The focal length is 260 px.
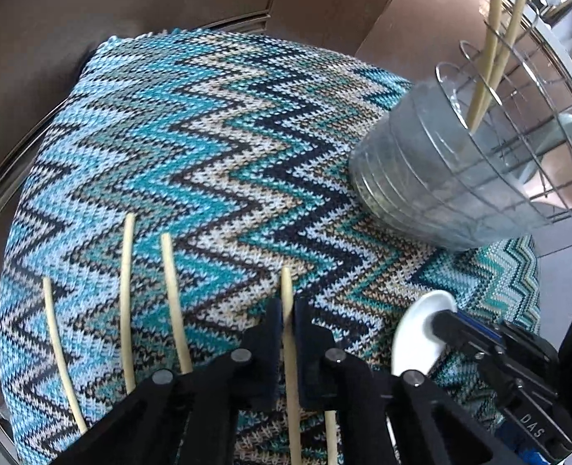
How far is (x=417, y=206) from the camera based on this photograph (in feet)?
0.43

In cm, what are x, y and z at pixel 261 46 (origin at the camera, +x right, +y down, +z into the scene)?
(-2.3, -17.2, 18.8)

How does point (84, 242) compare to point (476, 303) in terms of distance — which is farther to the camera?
point (476, 303)

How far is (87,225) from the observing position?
112 mm

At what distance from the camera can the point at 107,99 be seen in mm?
135

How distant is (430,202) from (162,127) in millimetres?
169

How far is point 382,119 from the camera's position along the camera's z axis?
0.13 metres

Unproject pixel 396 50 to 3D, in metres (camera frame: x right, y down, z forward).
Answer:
(0.389, -0.649, 0.665)

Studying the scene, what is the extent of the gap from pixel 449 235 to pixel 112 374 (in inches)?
8.84

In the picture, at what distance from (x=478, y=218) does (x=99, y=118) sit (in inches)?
10.20

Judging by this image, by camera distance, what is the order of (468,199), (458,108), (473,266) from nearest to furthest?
1. (458,108)
2. (468,199)
3. (473,266)

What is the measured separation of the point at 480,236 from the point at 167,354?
8.29 inches

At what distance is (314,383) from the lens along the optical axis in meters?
0.07

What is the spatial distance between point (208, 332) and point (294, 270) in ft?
0.19

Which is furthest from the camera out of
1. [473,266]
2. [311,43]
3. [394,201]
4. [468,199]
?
[311,43]

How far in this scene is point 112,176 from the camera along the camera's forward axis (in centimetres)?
12.5

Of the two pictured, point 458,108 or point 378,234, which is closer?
point 458,108

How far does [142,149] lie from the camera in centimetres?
13.4

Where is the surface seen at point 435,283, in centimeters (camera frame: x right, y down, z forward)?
(11.2, 3.8, 16.4)

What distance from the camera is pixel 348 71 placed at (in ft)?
0.67

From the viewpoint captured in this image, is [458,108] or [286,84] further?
[286,84]

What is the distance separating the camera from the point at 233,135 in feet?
0.50

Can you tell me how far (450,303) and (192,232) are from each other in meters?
0.16
